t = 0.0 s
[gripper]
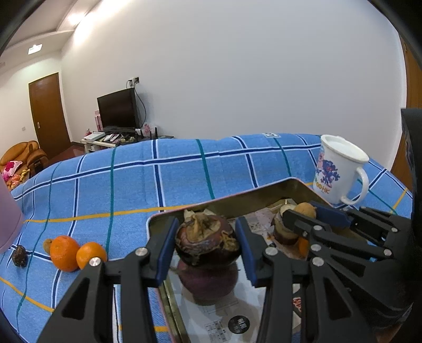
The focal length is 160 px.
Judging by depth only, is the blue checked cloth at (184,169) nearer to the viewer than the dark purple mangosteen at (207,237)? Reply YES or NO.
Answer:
NO.
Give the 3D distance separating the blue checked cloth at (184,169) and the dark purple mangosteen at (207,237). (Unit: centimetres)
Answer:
I'd say 17.3 cm.
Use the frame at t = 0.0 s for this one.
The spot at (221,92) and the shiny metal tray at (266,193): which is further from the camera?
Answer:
My answer is the spot at (221,92).
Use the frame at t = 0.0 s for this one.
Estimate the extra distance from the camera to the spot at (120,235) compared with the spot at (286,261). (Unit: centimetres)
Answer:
Something like 11.6 cm.
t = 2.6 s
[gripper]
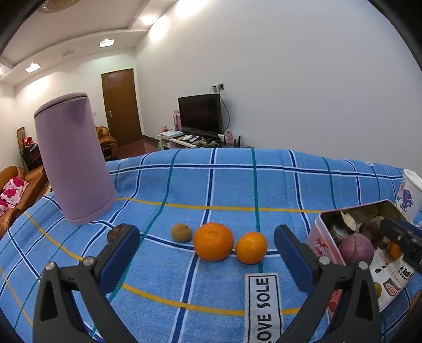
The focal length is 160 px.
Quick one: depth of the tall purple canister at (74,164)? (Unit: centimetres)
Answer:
20.1 cm from the camera.
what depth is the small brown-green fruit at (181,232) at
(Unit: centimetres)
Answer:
Maybe 19.7 cm.
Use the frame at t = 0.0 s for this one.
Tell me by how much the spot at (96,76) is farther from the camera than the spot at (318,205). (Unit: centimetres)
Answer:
Just about 143.6 cm.
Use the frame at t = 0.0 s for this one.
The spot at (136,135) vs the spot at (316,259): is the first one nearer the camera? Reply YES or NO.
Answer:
NO.
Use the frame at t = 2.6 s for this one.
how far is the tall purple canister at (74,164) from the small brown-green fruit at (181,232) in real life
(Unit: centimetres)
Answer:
My estimate is 20.9 cm.
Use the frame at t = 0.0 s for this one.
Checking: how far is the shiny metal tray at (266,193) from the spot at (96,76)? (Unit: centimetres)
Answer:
About 266.3 cm.
